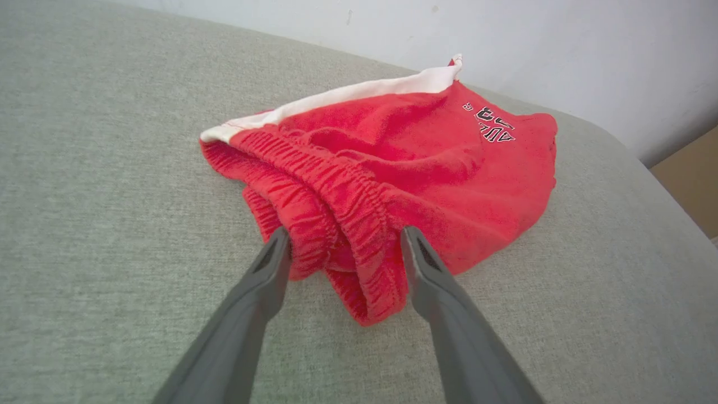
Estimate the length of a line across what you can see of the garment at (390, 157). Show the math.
True span ≈ 14.4 cm
Endpoints: (348, 86), (459, 272)
Apparent span = √((459 - 348)² + (272 - 86)²) = 217 px
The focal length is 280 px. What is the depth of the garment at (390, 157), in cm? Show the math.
Depth = focal length · true span / apparent span = 280 · 14.4 / 217 = 18.6 cm
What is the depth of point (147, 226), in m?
0.125
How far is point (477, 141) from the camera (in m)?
0.236
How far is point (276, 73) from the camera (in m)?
0.229
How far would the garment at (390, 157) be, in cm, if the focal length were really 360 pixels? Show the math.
Depth = focal length · true span / apparent span = 360 · 14.4 / 217 = 23.9 cm
